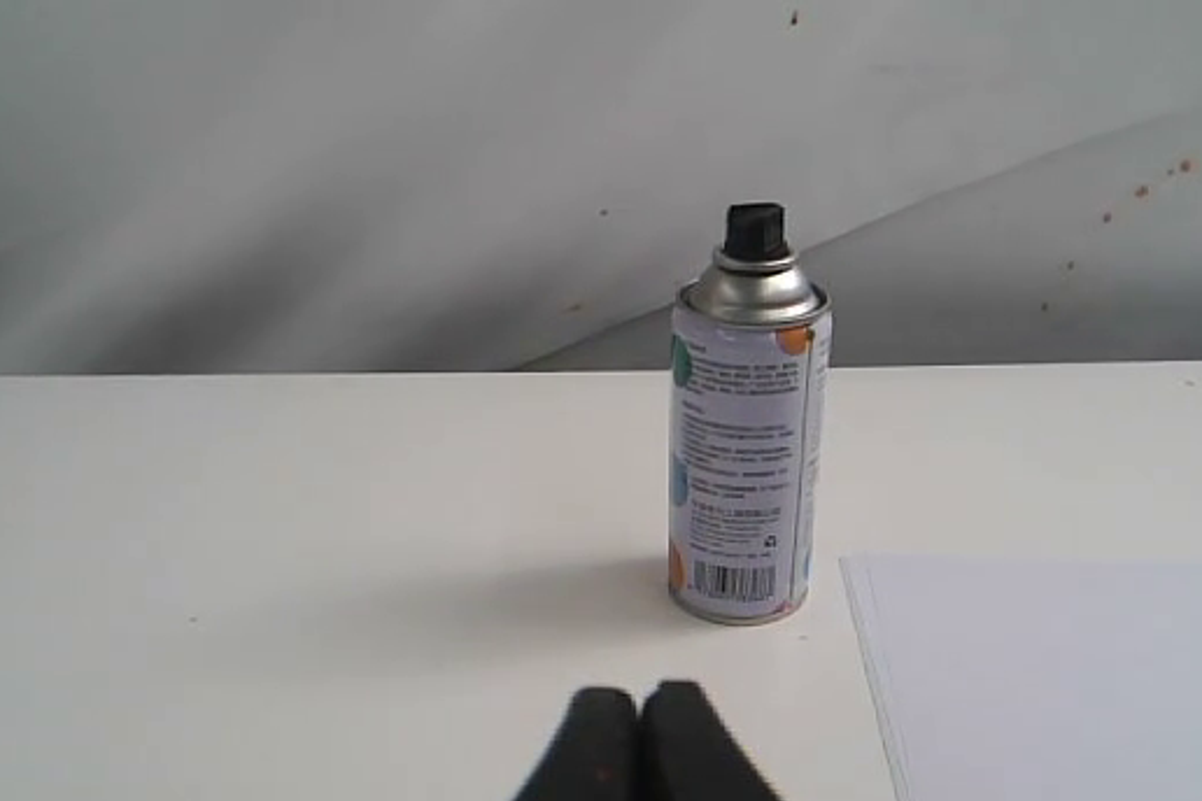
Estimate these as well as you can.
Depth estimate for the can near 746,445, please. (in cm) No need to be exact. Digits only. 44
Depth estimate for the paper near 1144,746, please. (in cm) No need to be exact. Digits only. 40
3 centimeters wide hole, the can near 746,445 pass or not no
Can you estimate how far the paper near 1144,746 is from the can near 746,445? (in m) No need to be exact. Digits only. 0.17
